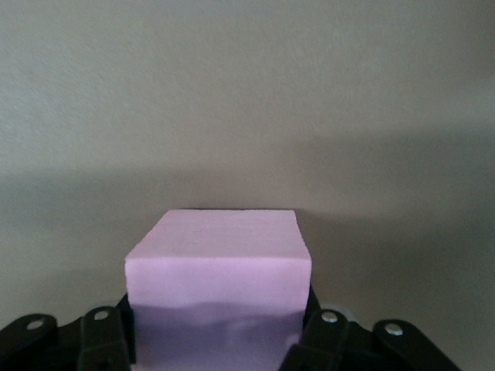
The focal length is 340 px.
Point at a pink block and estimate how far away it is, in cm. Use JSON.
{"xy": [218, 279], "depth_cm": 11.7}
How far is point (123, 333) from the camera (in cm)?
10.3
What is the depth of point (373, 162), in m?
0.17
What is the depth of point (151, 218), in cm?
17.3
